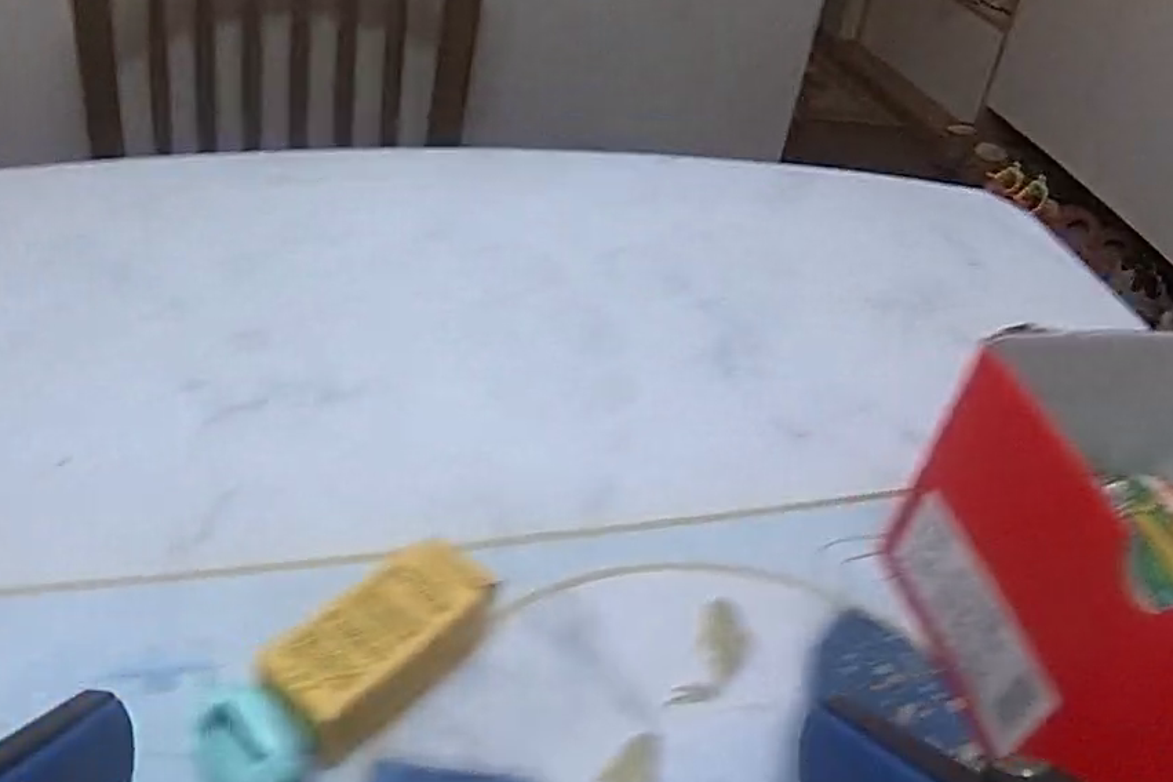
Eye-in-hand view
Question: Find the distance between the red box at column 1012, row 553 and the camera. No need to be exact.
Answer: 32 centimeters.

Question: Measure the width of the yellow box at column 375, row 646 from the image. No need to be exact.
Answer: 4 centimeters.

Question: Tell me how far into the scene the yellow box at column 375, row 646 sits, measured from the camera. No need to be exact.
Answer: 31 centimeters.

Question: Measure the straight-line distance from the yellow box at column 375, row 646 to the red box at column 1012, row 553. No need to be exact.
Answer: 22 centimeters.

